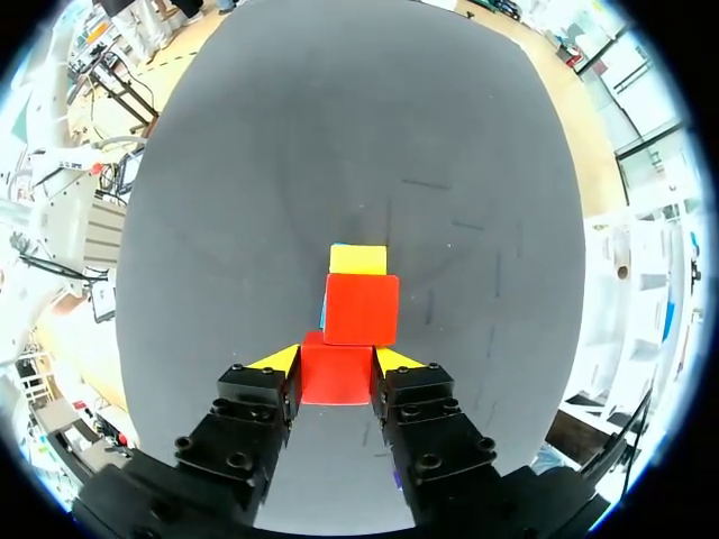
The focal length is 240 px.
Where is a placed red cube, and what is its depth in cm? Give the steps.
Pixel: (363, 302)
Edge pixels: (326, 308), (398, 311)
Apparent size = sqrt((398 - 326)**2 + (311 - 308)**2) = 72 px
Actual size ~ 2.9 cm
Distance = focal length * actual size / apparent size = 240 * 2.9 / 72 = 9.7 cm
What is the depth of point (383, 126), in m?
0.22
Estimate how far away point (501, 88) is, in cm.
23.6
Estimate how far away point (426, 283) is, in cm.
21.4
